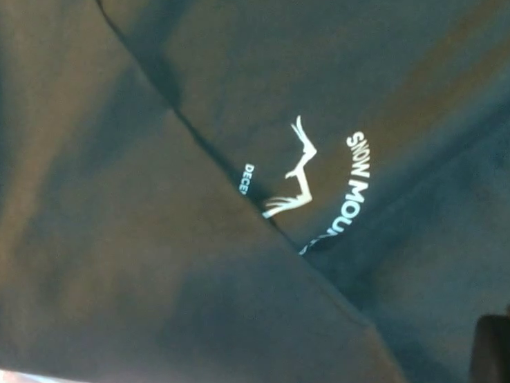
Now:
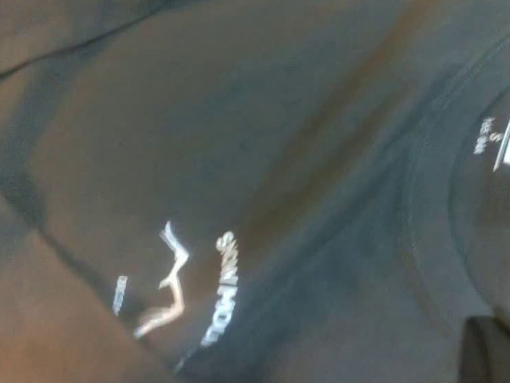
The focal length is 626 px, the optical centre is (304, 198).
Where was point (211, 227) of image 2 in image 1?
[342, 125]
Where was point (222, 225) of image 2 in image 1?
[353, 124]
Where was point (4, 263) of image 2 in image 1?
[141, 137]
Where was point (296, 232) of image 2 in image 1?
[431, 138]
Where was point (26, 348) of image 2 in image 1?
[155, 220]
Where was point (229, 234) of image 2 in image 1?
[360, 134]
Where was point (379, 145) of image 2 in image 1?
out of view
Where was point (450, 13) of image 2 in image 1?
out of view
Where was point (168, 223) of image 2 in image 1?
[299, 117]
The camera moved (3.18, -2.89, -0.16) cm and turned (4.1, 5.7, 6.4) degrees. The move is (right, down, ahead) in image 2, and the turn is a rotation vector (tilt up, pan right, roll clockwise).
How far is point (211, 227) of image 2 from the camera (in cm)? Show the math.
Same point in image 1: (342, 125)
Lens distortion: small
Corrected for the turn = (342, 125) rotated by (-4.1, -5.7, -6.4) degrees = (274, 170)
Shift in x = 274 − 211 = 63 px
Pixels from centre = 274 − 304 = -30 px
Depth = (focal length × move right − pixels from centre × move ahead) / shift = (626 × 3.18 − (-30) × (-0.16)) / 63 = (1990.68 − 4.8) / 63 = 1985.88 / 63 = 31.5 cm
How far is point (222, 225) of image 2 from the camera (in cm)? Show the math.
Same point in image 1: (353, 124)
Lens distortion: small
Corrected for the turn = (353, 124) rotated by (-4.1, -5.7, -6.4) degrees = (285, 168)
Shift in x = 285 − 222 = 63 px
Pixels from centre = 285 − 304 = -19 px
Depth = (focal length × move right − pixels from centre × move ahead) / shift = (626 × 3.18 − (-19) × (-0.16)) / 63 = (1990.68 − 3.04) / 63 = 1987.64 / 63 = 31.5 cm
